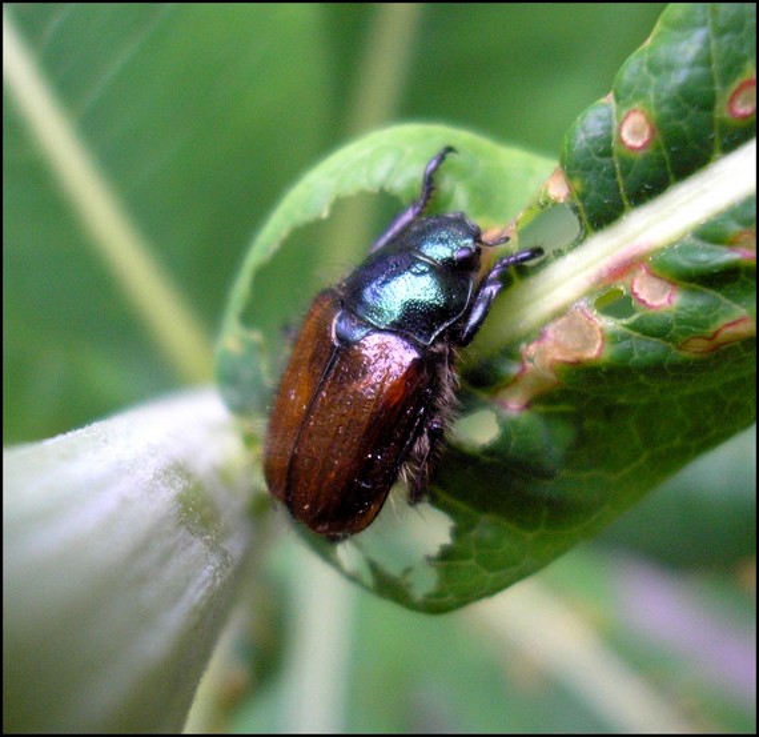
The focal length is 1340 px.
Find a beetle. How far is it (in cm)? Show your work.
Position in the image: (381, 368)
Endpoints: (306, 523), (453, 149)
Size in pixels = sqrt((453 - 306)^2 + (523 - 149)^2) = 402 px
True size: about 1.2 cm
Distance = focal length * true size / size in pixels = 1340 * 1.2 / 402 = 4.0 cm
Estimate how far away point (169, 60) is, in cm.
4.8
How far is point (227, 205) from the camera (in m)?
0.053
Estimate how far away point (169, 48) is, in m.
0.048
